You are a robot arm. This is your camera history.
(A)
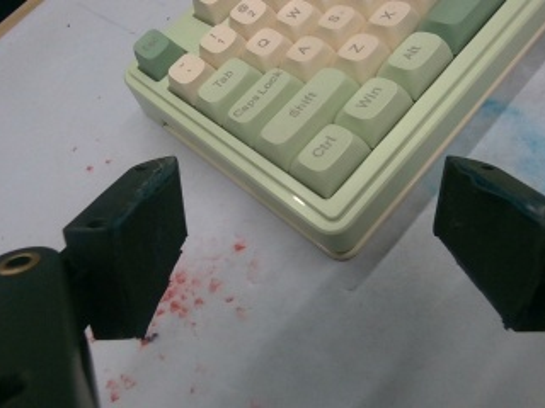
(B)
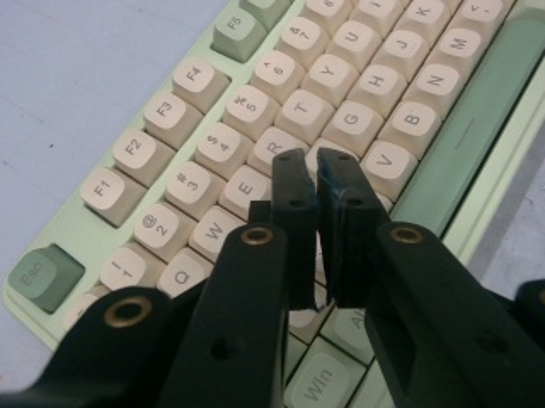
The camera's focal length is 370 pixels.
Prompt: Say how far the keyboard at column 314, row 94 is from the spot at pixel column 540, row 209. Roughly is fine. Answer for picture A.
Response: I'd say 8 centimeters.

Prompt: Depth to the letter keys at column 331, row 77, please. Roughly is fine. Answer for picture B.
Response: About 14 centimeters from the camera.

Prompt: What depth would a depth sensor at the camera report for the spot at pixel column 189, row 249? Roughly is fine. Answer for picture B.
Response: I'd say 13 centimeters.

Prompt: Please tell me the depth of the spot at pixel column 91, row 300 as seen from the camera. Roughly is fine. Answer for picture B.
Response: Approximately 13 centimeters.

